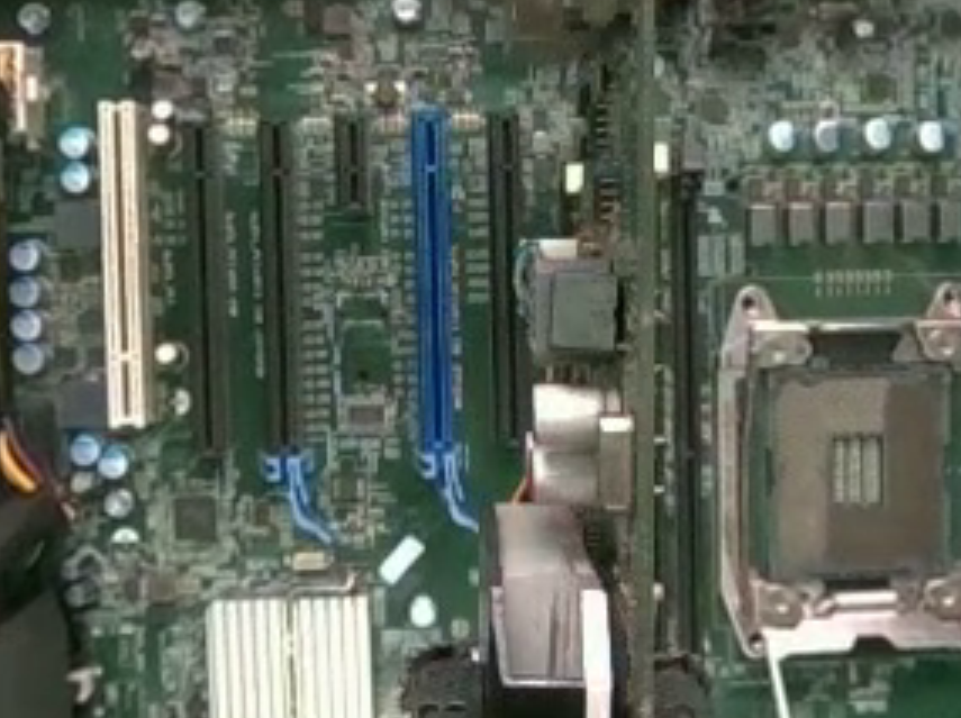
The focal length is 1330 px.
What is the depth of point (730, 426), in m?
0.365
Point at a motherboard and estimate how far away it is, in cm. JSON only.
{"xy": [338, 315], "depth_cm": 36.1}
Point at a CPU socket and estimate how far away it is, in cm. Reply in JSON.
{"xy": [858, 433], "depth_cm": 36.6}
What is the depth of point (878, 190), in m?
0.364
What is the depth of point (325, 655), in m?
0.360
